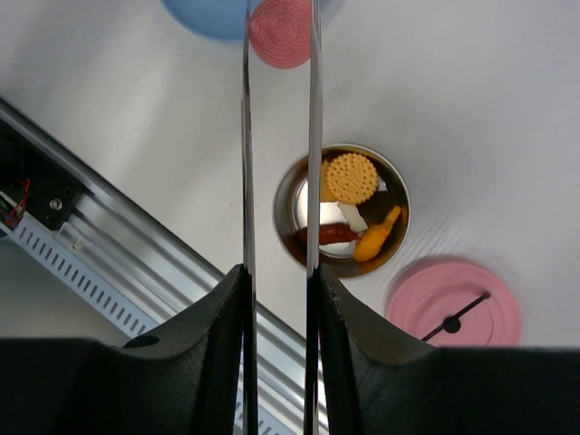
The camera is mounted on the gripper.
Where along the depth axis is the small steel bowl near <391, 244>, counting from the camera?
about 31.8 centimetres
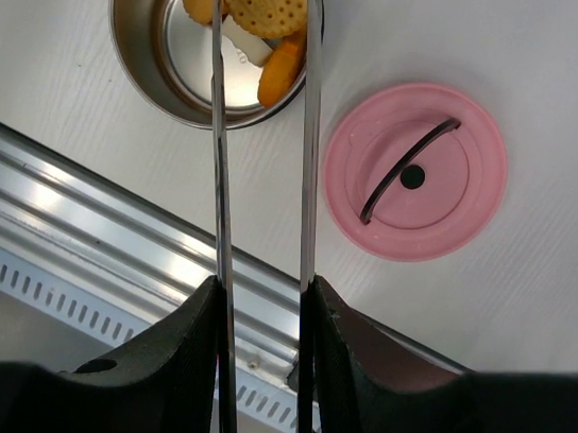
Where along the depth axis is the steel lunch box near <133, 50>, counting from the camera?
about 24.8 centimetres
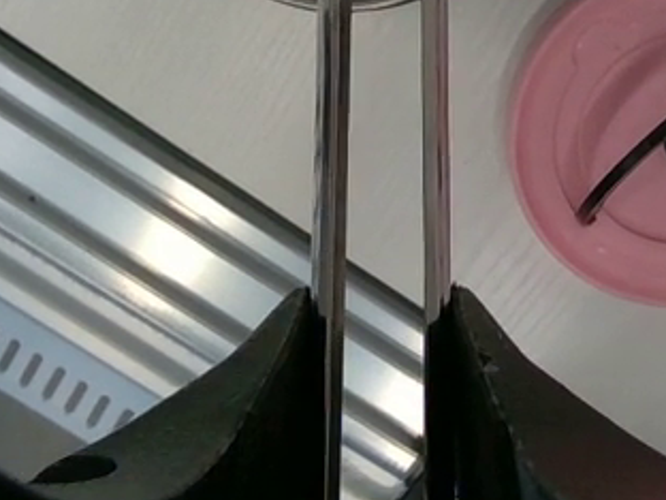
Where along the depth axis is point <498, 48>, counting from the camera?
about 29.1 centimetres
